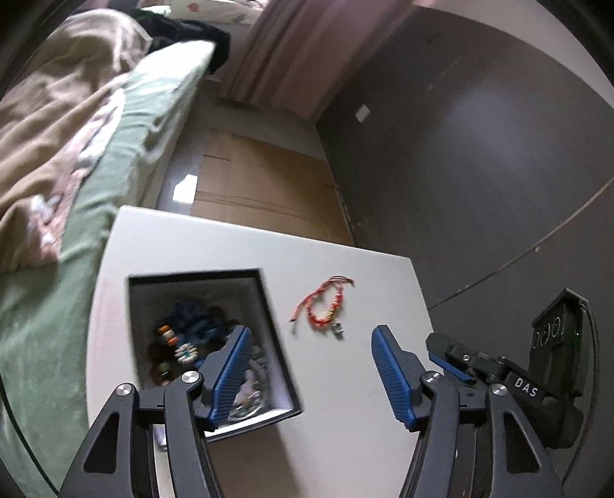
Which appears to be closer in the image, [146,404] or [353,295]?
[146,404]

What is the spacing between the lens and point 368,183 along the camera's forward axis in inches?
41.17

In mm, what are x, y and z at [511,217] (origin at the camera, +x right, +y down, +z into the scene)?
(563, -99, 493)

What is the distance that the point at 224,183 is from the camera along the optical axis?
905mm

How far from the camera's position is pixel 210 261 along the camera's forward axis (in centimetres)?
23.0

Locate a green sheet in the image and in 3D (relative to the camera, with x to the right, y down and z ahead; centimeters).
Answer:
(123, 158), at (-25.3, -13.1, 24.9)

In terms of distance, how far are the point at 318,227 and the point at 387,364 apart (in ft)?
3.077

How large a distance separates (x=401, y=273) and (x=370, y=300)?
0.322 ft

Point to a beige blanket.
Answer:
[44, 123]

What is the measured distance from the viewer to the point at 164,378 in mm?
129

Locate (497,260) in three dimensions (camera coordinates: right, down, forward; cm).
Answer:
(52.6, 2.0, 51.9)

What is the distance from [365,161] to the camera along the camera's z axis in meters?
1.076

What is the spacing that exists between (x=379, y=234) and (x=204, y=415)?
37.39 inches

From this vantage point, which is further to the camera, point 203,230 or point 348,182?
point 348,182

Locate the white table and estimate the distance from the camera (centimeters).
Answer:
(348, 426), 19.9 centimeters

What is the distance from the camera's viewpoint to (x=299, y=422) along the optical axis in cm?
18.2

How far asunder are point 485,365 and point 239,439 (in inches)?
7.74

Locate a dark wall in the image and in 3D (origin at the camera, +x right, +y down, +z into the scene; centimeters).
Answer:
(486, 170), at (54.6, -25.4, 56.8)

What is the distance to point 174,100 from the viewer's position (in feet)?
1.395

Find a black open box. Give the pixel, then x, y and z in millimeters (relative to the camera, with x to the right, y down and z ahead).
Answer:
(194, 278), at (-81, 20, 161)

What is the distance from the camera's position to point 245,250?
0.258m

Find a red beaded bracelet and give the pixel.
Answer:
(324, 304)

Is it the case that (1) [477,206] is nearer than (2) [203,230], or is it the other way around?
(2) [203,230]
